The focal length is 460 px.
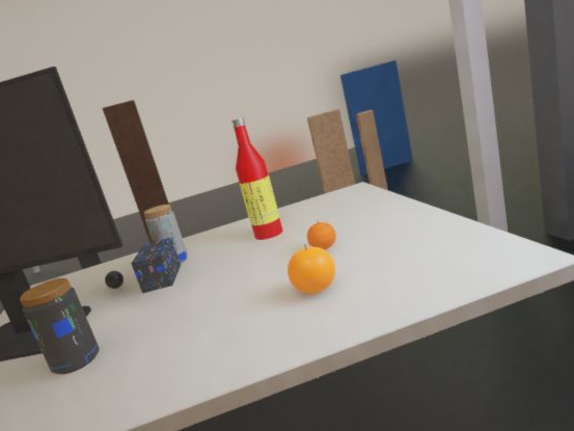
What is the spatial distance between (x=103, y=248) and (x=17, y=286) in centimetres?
21.2

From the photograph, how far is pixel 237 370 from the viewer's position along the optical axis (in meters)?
0.63

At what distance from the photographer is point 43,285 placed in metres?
0.76

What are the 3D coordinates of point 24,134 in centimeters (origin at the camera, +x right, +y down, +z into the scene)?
(-46.0, -14.2, 80.0)

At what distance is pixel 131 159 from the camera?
9.005ft

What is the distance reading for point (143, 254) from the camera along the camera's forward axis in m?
1.02

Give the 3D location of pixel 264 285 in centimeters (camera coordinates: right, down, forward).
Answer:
(-4.4, 13.5, 88.9)

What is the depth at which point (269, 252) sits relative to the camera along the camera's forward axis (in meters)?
1.05

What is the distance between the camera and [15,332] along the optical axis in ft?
3.10

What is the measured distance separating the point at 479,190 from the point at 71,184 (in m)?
1.85

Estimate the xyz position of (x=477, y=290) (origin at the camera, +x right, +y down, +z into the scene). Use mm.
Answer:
(282, 110, 681)

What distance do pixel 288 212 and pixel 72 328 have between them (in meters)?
0.73

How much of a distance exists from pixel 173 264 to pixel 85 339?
331mm

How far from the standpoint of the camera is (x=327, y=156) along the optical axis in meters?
2.60

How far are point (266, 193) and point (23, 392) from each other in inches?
25.40

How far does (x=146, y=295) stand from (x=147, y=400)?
0.40m

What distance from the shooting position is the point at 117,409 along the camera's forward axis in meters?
0.61

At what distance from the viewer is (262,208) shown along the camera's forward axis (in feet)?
3.71
